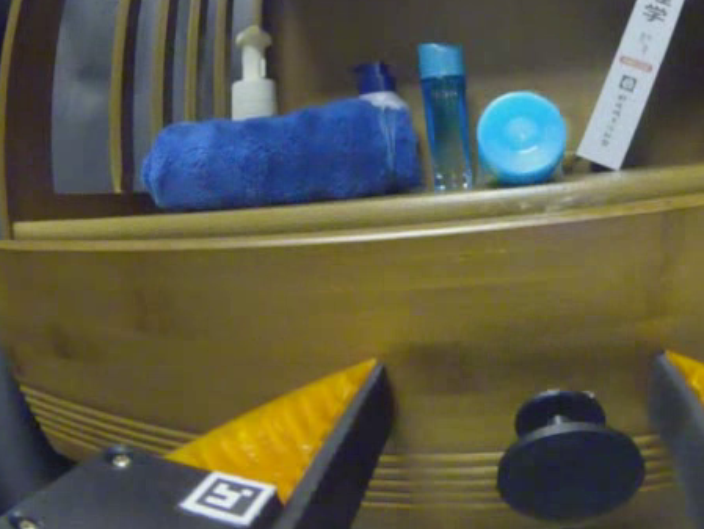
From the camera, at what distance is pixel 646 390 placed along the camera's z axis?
15.1 centimetres

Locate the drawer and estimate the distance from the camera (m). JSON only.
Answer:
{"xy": [510, 317], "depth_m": 0.160}

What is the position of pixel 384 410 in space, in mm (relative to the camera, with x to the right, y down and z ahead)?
(7, 53, 157)

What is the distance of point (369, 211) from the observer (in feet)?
0.581

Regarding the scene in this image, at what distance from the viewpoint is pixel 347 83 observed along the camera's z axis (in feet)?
1.744

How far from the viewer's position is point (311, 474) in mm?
103

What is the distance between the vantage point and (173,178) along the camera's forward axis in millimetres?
288

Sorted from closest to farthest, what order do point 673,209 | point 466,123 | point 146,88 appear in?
point 673,209 < point 146,88 < point 466,123

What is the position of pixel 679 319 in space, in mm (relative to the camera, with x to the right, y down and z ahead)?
(104, 25, 143)

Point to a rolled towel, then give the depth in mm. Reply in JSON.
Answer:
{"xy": [276, 157], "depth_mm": 292}

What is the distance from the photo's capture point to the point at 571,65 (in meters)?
0.457

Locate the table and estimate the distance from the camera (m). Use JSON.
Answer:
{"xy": [384, 211], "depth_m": 0.175}

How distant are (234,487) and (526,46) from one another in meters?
0.528

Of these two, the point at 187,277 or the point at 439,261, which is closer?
the point at 439,261

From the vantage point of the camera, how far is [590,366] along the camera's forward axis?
156 millimetres

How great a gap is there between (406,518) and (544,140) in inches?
7.03

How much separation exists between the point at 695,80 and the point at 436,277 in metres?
0.452

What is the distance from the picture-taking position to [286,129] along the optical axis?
0.296m

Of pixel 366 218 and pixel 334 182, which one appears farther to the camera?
pixel 334 182

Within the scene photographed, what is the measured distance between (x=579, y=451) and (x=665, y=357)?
4.8cm
